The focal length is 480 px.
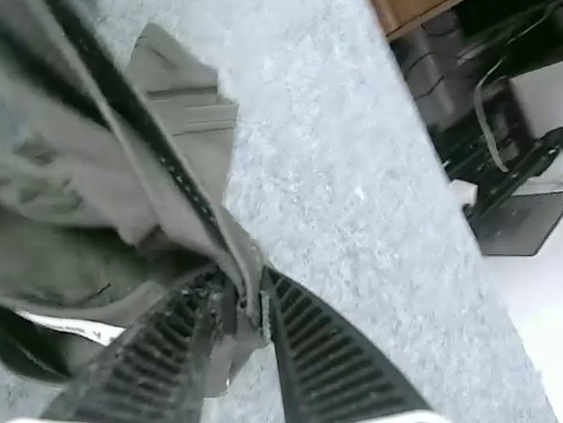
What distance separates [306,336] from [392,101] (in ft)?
1.326

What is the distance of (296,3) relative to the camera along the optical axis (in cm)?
43.2

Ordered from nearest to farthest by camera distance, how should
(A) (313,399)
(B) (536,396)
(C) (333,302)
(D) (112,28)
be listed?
(A) (313,399), (D) (112,28), (C) (333,302), (B) (536,396)

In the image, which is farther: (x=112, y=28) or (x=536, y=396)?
(x=536, y=396)

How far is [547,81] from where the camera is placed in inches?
51.39

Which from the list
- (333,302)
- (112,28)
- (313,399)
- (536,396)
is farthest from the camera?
(536,396)

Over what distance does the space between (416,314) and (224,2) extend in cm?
32.3

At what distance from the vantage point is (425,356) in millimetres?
451

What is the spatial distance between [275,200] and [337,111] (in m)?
0.108

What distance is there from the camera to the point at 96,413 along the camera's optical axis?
0.081 meters

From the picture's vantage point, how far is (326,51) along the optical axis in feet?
1.447

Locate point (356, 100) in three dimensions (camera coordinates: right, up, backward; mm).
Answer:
(70, 103, -451)

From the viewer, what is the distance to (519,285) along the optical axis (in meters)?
0.915

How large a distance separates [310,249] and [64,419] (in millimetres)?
332

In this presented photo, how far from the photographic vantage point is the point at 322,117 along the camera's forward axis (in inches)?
16.92

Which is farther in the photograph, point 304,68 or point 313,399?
point 304,68

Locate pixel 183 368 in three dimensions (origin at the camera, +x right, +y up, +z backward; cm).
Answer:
(-2.0, -3.1, -9.7)

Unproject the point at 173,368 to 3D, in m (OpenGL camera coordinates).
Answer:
(-0.021, -0.031, -0.096)

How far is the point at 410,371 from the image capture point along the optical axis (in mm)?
440

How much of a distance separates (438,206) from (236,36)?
253mm

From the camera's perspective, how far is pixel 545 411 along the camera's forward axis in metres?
0.518

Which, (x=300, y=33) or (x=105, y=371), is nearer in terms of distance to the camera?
(x=105, y=371)

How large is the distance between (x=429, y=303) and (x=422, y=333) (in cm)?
2.9
